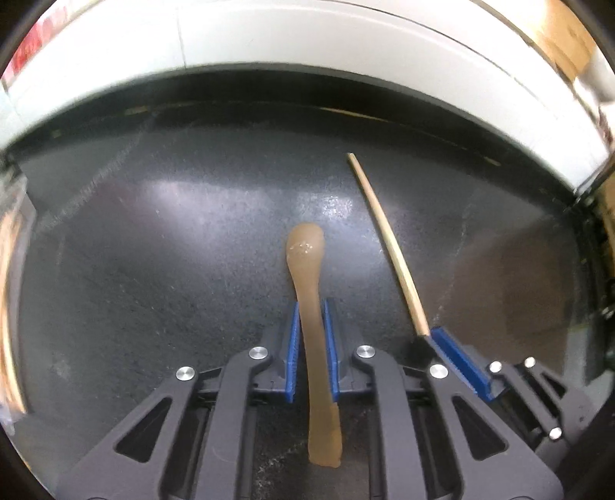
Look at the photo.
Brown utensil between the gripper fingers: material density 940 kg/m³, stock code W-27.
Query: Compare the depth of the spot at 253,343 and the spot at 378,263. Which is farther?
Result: The spot at 378,263.
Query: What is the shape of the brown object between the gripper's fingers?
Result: Long and narrow with a rounded, wider end
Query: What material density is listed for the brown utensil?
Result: The listed material density is 940 kg/m³.
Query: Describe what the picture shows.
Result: A gripper with blue-lined fingers is positioned around a brown spoon-like utensil on a dark surface, with a thin wooden stick nearby.
